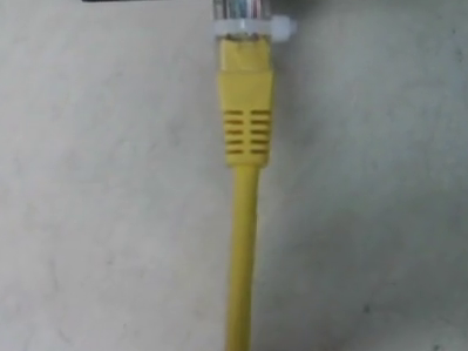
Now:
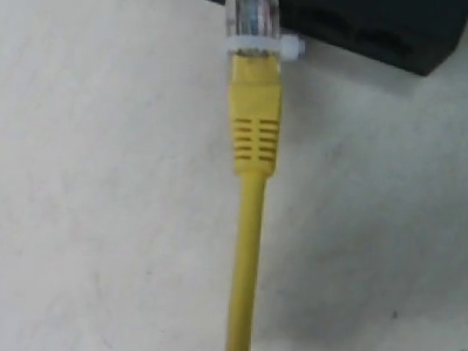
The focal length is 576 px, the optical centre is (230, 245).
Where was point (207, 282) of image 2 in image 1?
[170, 274]
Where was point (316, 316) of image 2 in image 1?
[284, 310]
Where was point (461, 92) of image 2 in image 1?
[439, 76]
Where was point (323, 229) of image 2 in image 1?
[293, 219]
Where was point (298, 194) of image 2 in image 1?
[267, 182]
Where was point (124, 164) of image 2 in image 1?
[83, 148]
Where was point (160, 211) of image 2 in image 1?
[120, 198]
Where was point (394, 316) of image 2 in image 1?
[366, 311]
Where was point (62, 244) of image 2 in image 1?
[16, 232]
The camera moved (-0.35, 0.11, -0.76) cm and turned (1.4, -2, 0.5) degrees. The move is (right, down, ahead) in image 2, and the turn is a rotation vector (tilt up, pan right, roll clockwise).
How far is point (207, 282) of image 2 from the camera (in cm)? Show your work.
Match in image 1: (170, 274)
Lens distortion: small
Corrected for the turn = (170, 274) rotated by (-1.4, 2, -0.5) degrees = (190, 288)
Parallax in x = 190 - 207 = -17 px
Pixels from centre = 190 - 230 = -40 px
Depth = (focal length · move right - pixels from centre · move ahead) / parallax = (576 · (-0.35) - (-40) · (-0.76)) / (-17) = (-201.6 - 30.4) / (-17) = -232 / (-17) = 13.6 cm
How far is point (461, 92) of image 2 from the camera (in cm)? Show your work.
Match in image 1: (439, 76)
Lens distortion: small
Corrected for the turn = (439, 76) rotated by (-1.4, 2, -0.5) degrees = (459, 87)
Parallax in y = 87 - 92 = -5 px, too small to triangulate
Depth ≈ 13.9 cm
